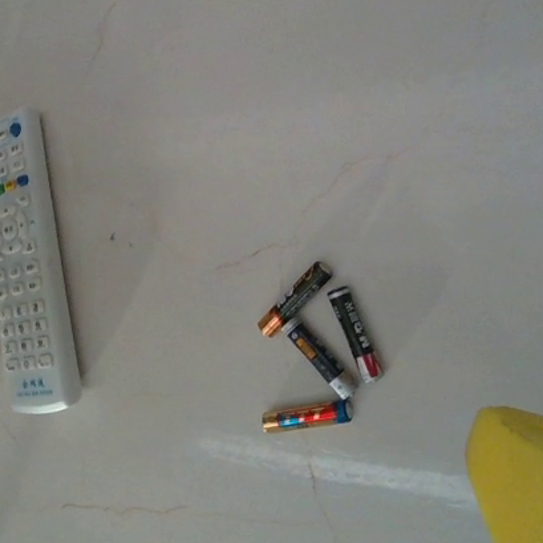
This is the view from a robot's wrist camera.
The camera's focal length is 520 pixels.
### Splitting the image down the middle and listing items per half, on which half's list, right or left, does the white remote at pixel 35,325 not appear?
right

### To widen the gap between the battery at pixel 317,275 and the white remote by moving only the white remote, should it be shoved right or left in the image?
left

